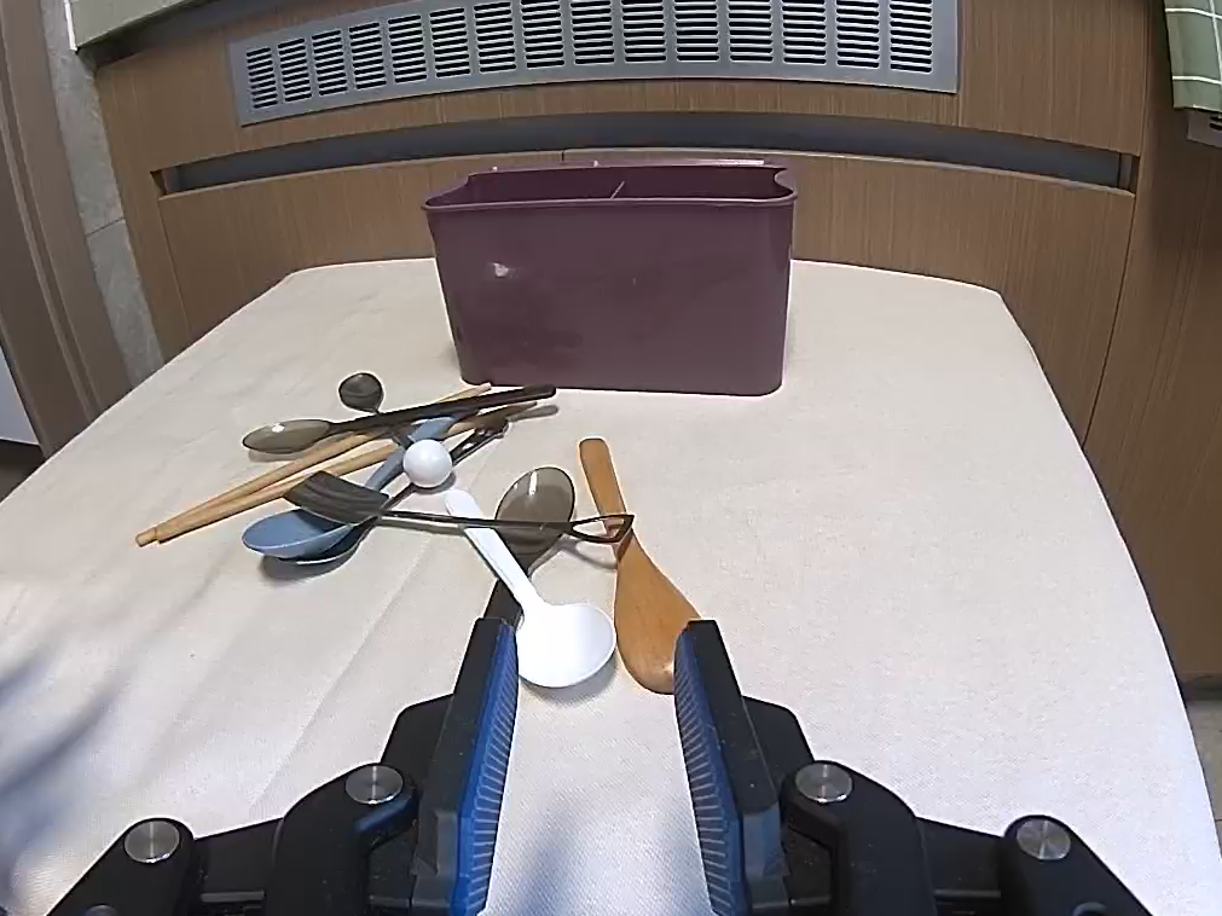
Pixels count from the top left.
The segment joining the maroon utensil holder @ (644, 276) and the grey vent grille @ (618, 25) has a length of 246 mm.
For the maroon utensil holder @ (644, 276) versus the wooden utensil @ (652, 609), the deeper object is the maroon utensil holder.
The camera sees the grey vent grille @ (618, 25) at a depth of 467 mm.
The maroon utensil holder @ (644, 276) measures 178 mm across.
